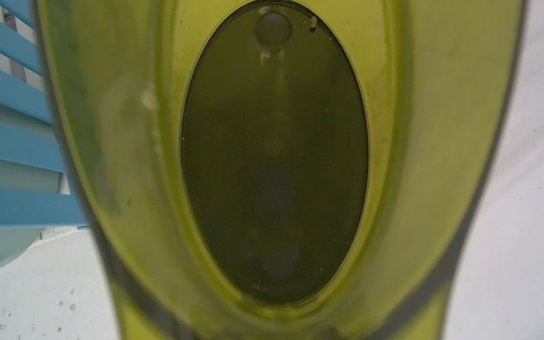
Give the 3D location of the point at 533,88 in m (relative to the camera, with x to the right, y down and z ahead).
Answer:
(0.211, -0.061, 0.246)

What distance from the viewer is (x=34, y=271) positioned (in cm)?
26.2

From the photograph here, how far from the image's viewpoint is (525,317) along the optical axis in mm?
222

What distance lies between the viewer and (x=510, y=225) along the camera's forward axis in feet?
0.763

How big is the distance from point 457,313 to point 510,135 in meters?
0.136

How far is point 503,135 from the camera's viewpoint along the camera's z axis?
0.242 metres

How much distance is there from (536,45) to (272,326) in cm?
29.8

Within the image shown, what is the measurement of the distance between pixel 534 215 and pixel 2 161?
36.5cm

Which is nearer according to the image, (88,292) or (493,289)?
(493,289)

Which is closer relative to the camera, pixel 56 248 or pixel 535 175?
pixel 535 175

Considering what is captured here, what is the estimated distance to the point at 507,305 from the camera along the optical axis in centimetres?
22.5

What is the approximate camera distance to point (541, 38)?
0.251m

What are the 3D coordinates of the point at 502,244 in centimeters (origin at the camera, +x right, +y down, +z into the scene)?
(17.5, 5.3, 23.1)

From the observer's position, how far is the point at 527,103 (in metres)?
0.245

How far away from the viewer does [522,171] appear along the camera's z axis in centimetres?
23.7

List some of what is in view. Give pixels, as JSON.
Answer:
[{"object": "translucent olive-green can", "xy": [279, 136]}]

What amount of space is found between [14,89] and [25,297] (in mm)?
157
